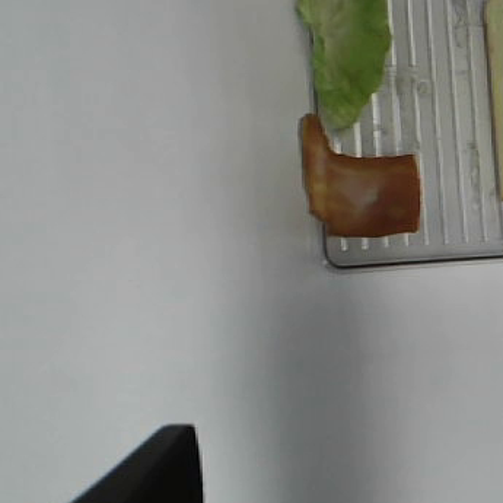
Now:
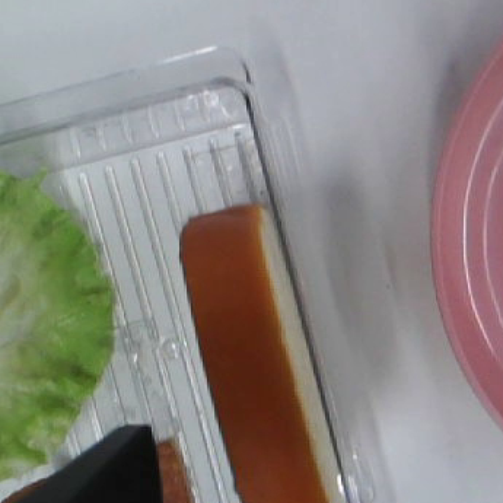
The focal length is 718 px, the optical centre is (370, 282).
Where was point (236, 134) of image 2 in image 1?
out of view
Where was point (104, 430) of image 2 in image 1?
[364, 140]
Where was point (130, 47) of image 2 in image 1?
out of view
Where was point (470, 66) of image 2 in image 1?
out of view
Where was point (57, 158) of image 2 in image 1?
out of view
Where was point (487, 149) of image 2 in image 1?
out of view
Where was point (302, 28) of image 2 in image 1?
out of view
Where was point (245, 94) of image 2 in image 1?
out of view
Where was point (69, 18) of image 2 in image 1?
out of view
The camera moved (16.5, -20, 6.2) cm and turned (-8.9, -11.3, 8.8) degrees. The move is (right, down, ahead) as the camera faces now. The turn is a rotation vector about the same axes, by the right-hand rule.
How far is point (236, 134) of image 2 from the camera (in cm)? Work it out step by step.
In image 1: out of view, so can't triangulate
Depth ~ 29.1 cm
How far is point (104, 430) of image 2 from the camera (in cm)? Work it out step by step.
In image 1: (364, 140)
Lens distortion: small
Without the rotation = (364, 140) rotated by (8.9, 11.3, -8.8) degrees = (478, 8)
Shift in y = 8 - 430 = -422 px
Pixels from centre = 8 - 282 = -274 px
Depth = (focal length * move down - pixels from centre * move ahead) / shift = (718 * (-20) - (-274) * 6.2) / (-422) = (-14360 - (-1698.8)) / (-422) = -12661.2 / (-422) = 30.0 cm
